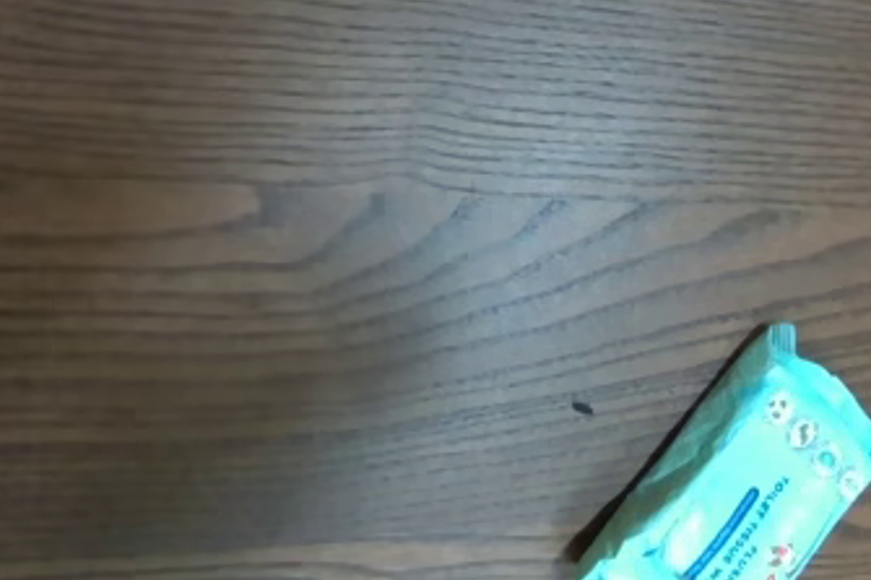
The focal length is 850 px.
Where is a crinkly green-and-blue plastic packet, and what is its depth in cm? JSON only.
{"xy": [698, 555], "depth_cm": 30.9}
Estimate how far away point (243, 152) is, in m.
0.267
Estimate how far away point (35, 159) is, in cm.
25.2
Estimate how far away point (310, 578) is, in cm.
30.0
